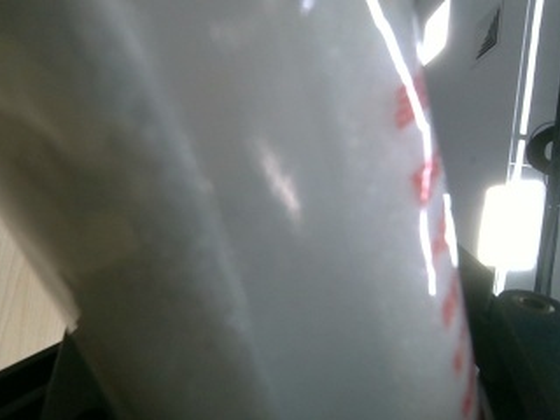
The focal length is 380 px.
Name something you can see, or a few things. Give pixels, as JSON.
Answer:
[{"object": "white bag wall", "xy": [238, 217]}]

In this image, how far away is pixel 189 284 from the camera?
0.050 m

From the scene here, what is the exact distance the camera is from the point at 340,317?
2.16 inches

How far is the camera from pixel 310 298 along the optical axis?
5.3cm

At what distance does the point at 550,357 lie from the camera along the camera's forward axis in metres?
0.065

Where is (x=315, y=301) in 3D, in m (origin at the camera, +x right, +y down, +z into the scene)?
(0.005, 0.013, 0.054)

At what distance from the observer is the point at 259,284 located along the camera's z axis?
52mm

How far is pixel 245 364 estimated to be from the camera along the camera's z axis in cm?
5.3

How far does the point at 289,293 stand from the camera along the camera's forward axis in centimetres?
5.3

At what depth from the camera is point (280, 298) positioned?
2.07 inches

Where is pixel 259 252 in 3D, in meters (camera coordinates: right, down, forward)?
(-0.003, 0.006, 0.051)
